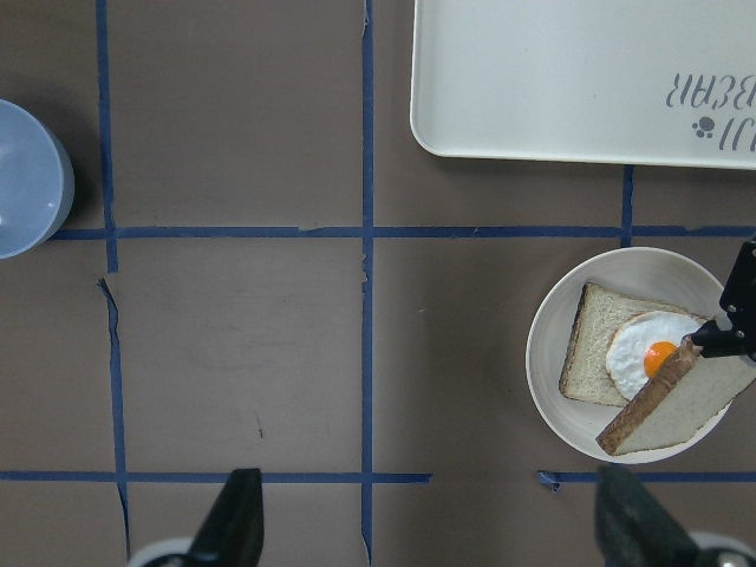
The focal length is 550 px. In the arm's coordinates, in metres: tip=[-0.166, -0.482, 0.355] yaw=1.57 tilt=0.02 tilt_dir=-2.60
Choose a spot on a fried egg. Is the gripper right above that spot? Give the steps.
Fried egg: at (647, 352)
Spot straight below the gripper: (398, 311)
Gap right in the image: about 0.225 m
Gap up in the image: about -0.037 m
Image right, in the arm's axes = (cos(yaw), sin(yaw)) = (cos(1.57), sin(1.57)) = (0.001, 1.000)
Image up, in the arm's axes = (-sin(yaw), cos(yaw)) = (-1.000, 0.001)
Move = gap right * image right + gap up * image up = 0.225 * (0.001, 1.000) + (-0.037) * (-1.000, 0.001) = (0.037, 0.225) m
Target = tip + move = (-0.166, -0.482) + (0.037, 0.225) = (-0.129, -0.257) m
Length of the move = sqrt(0.037^2 + 0.225^2) = 0.228 m
Lined up (within 0.02 m)? 0.228 >= 0.02, so no
